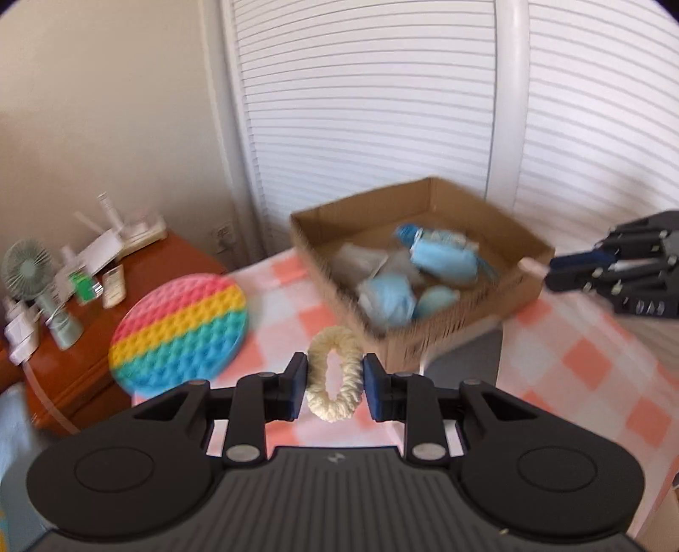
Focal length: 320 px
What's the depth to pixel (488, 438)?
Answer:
Pixel (488, 438) sits about 0.061 metres away.
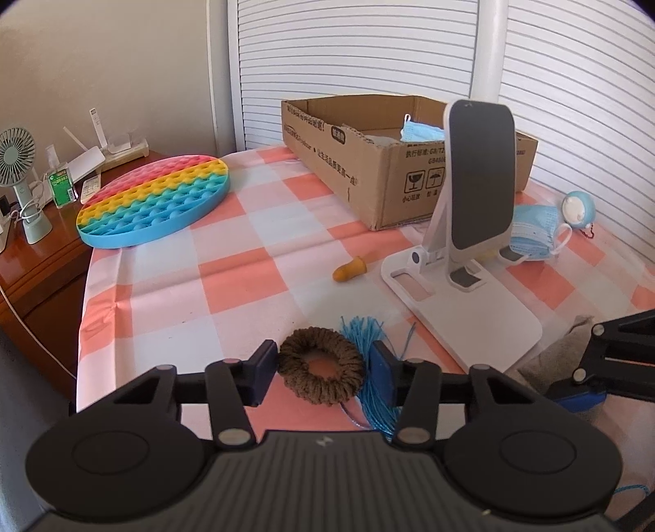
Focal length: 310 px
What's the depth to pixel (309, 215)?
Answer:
Pixel (309, 215) sits about 0.279 metres away.
